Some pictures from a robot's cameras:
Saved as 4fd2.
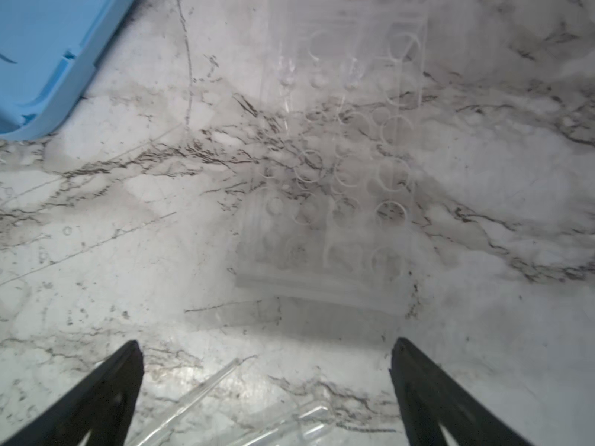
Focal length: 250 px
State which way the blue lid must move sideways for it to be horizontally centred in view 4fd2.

right

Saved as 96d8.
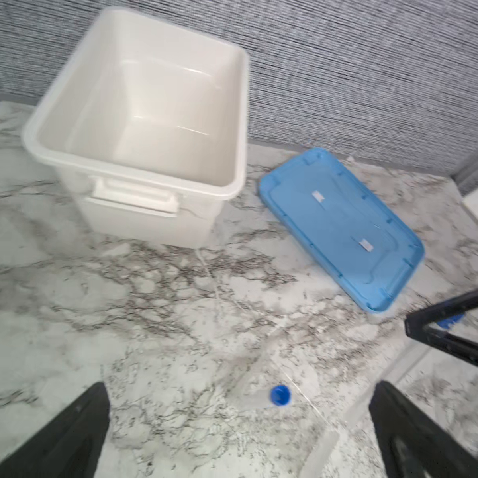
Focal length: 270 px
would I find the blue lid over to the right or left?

right

